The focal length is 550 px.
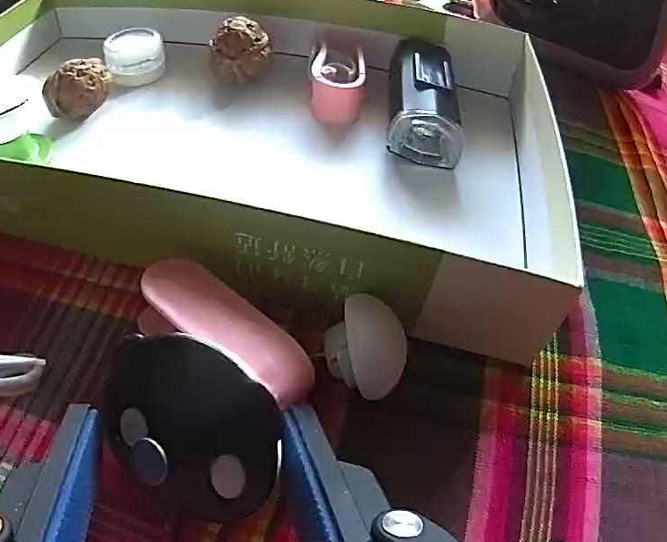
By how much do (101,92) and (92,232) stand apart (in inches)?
3.23

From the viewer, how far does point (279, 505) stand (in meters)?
0.12

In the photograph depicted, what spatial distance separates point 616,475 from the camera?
0.13m

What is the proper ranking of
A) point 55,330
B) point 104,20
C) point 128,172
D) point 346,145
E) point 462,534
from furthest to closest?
point 104,20 > point 346,145 > point 128,172 > point 55,330 > point 462,534

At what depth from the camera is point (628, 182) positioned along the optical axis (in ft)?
0.72

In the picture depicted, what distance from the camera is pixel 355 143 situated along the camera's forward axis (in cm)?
20.8

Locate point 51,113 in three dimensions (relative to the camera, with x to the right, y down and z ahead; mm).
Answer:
(-118, -70, 208)

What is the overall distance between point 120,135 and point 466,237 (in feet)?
0.45

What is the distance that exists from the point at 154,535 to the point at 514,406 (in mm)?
99

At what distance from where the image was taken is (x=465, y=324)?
0.14 m

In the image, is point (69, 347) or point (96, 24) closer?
point (69, 347)

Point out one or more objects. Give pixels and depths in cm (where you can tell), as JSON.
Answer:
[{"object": "shallow green cardboard box", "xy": [216, 229], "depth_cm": 13.6}, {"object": "clear lens", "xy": [426, 104]}, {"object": "round black disc", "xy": [189, 438], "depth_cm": 10.6}]

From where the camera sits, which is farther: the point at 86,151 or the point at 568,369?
the point at 86,151

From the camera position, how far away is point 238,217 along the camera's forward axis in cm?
13.1

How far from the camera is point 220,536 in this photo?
0.11 m

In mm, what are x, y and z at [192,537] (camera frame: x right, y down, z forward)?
(-29, 61, 112)

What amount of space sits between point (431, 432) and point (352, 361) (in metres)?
0.03

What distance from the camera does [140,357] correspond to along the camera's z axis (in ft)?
0.36
